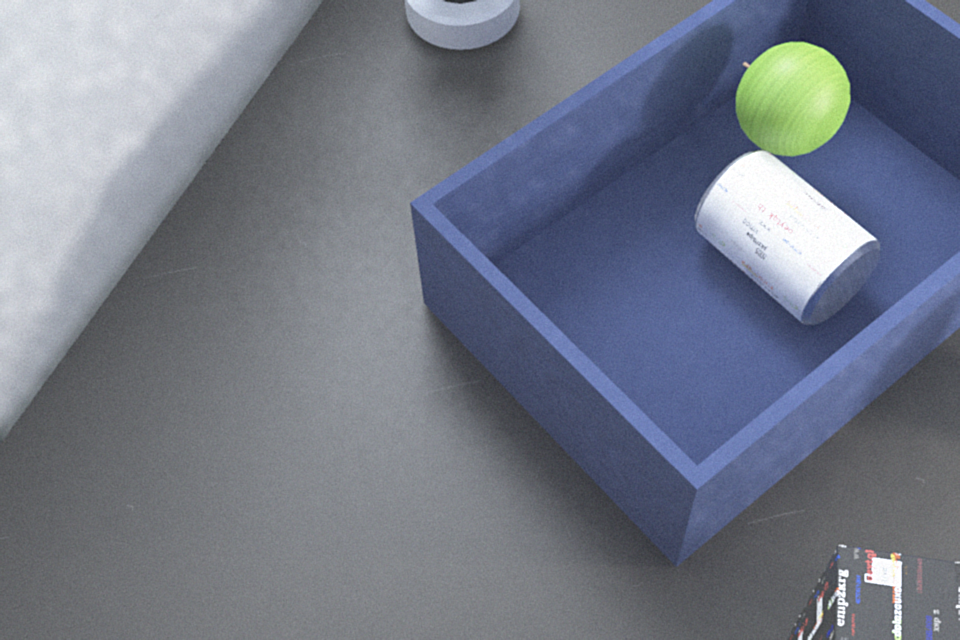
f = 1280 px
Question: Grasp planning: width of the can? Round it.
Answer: 7 centimeters.

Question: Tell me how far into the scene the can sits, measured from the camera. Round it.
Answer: 85 centimeters.

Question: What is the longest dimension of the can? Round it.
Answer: 12 centimeters.

